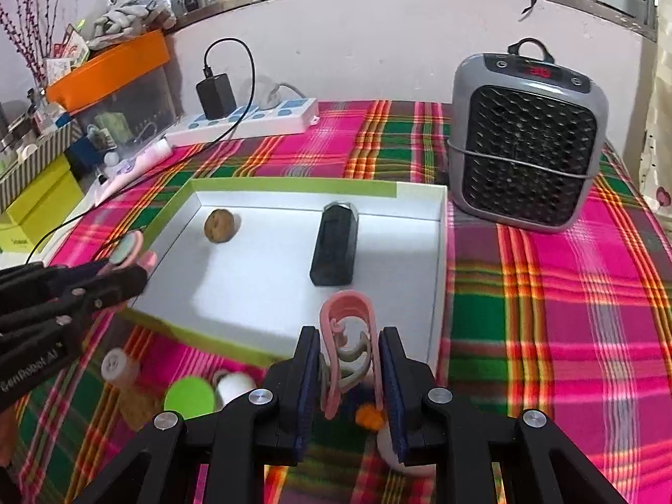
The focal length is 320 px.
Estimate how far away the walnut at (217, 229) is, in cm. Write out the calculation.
True size ≈ 3.0 cm
Edges: (209, 241), (231, 212)
Size in the image = √((231 − 209)² + (241 − 212)²) = 36 px
Distance = focal length × true size / size in the image = 320 × 3.0 / 36 = 26.7 cm
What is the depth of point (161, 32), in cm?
41.1
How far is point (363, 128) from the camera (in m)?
0.383
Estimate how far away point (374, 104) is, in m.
0.439
